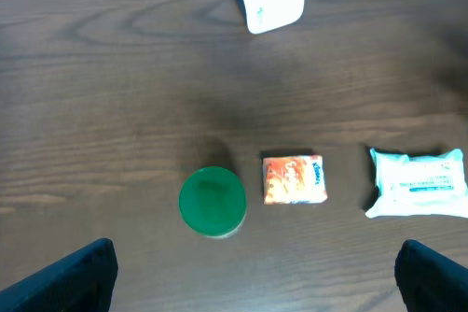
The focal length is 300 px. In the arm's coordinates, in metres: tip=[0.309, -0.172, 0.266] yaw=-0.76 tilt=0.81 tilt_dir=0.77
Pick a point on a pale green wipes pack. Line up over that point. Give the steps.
Pale green wipes pack: at (420, 181)
Spot straight below the gripper: (241, 259)
Gap right in the image ≈ 0.212 m
Gap up in the image ≈ 0.089 m
Image right, in the arm's axes = (cos(yaw), sin(yaw)) = (cos(-0.76), sin(-0.76)) = (0.725, -0.689)
Image up, in the arm's axes = (-sin(yaw), cos(yaw)) = (0.689, 0.725)
Move = gap right × image right + gap up × image up = 0.212 × (0.725, -0.689) + 0.089 × (0.689, 0.725) = (0.215, -0.082) m
Target = tip + move = (0.309, -0.172) + (0.215, -0.082) = (0.524, -0.254) m
Length of the move = √(0.215² + (-0.082)²) = 0.230 m
Already lined up (within 0.02 m)? 0.230 ≥ 0.02, so no
